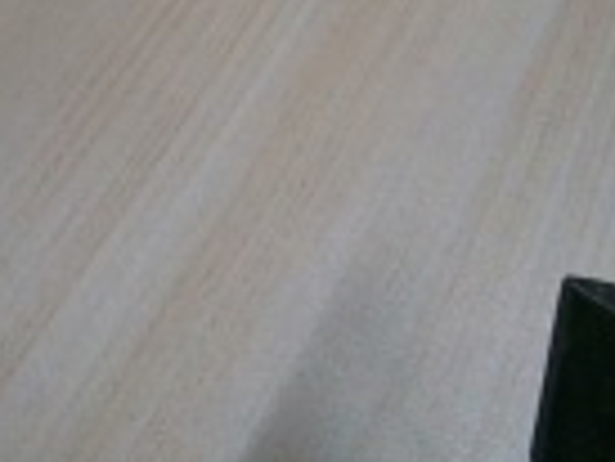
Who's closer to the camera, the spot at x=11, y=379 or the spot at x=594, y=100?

The spot at x=11, y=379 is closest.

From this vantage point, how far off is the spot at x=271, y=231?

Estimated at 137 millimetres.

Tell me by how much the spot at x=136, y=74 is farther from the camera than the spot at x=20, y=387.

Just about 26 millimetres.

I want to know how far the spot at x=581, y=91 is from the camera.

It's about 166 millimetres away.

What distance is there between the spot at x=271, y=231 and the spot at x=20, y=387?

roughly 41 millimetres

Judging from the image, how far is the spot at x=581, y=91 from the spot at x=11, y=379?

They're about 100 millimetres apart.

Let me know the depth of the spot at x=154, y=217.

133 millimetres from the camera.

